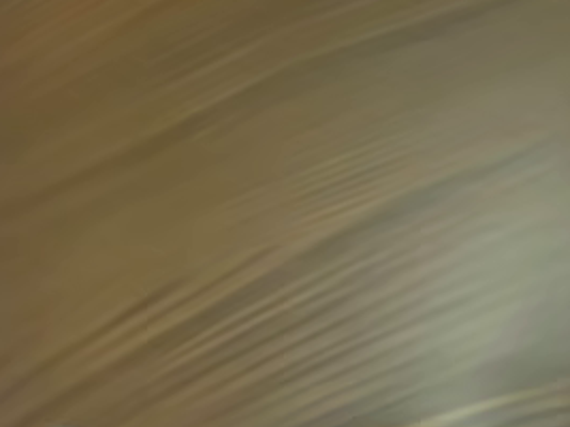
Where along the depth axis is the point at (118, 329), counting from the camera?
0.437 metres

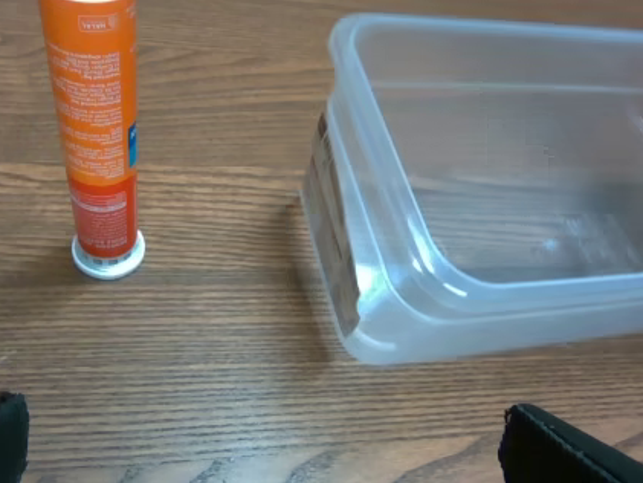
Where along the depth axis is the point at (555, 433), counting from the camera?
0.084 metres

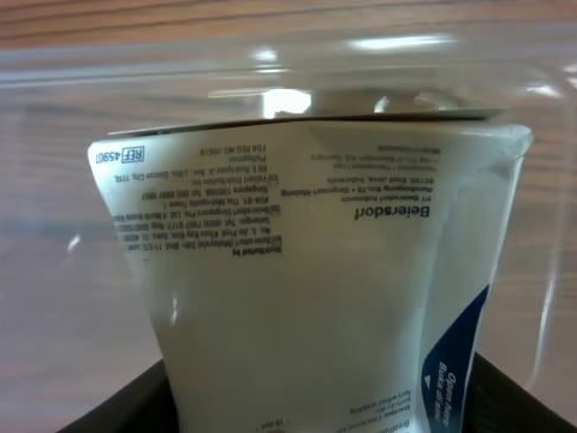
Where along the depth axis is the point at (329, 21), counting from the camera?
0.179 metres

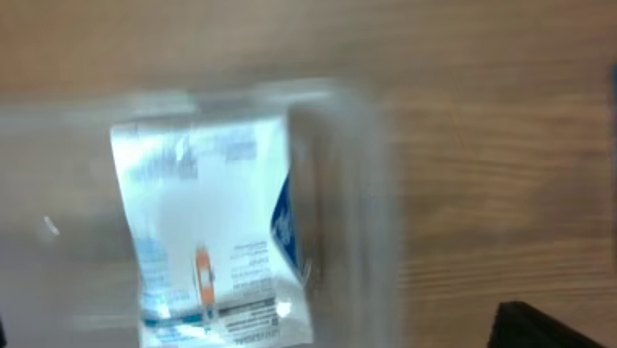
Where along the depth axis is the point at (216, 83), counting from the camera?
0.253 metres

